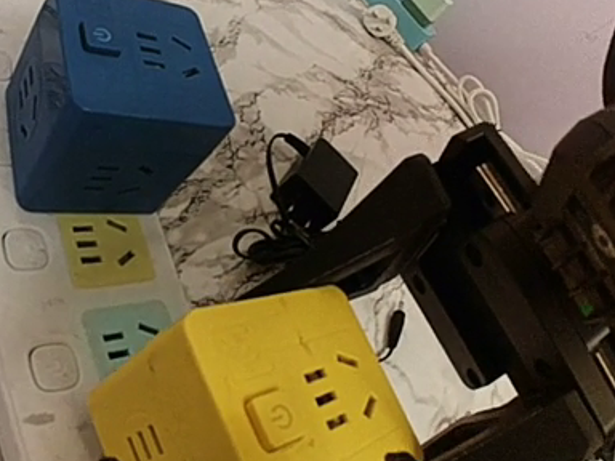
i need the depth for the blue cube at pixel 117,95
Report lengths in millimeters.
Approximately 147 mm.
i need the depth for the surface at 401,192
Report lengths in millimeters.
Approximately 156 mm.
i need the depth for the surface at 357,119
Report lengths in millimeters.
Approximately 430 mm.
i need the depth for the surface at 29,304
Report lengths in millimeters.
Approximately 158 mm.
i need the depth for the surface at 74,90
Report lengths in millimeters.
Approximately 138 mm.
i need the depth for the surface at 88,316
Report lengths in millimeters.
Approximately 170 mm.
